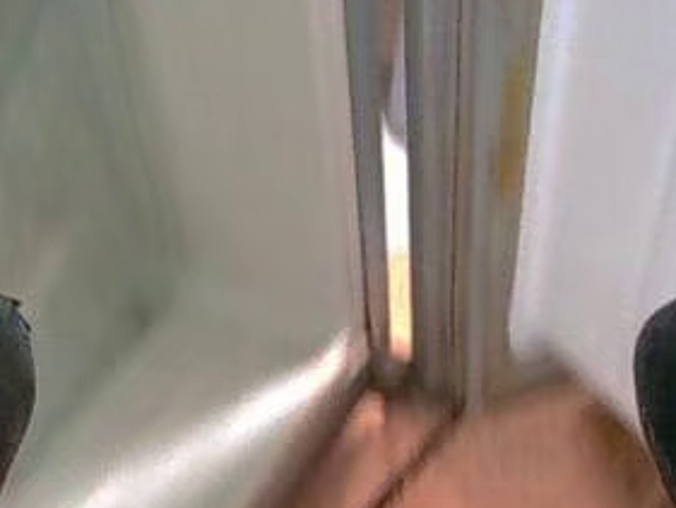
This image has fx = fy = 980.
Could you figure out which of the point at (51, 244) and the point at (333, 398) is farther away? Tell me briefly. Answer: The point at (333, 398) is farther.
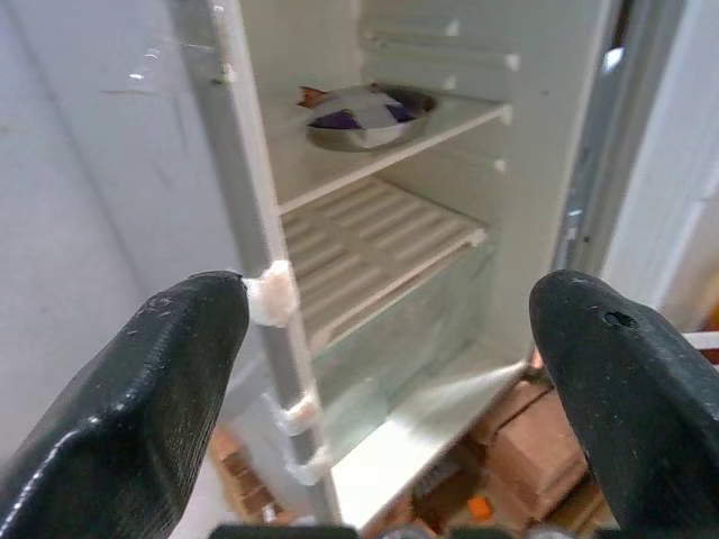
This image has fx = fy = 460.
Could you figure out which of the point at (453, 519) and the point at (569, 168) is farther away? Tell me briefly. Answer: The point at (453, 519) is farther.
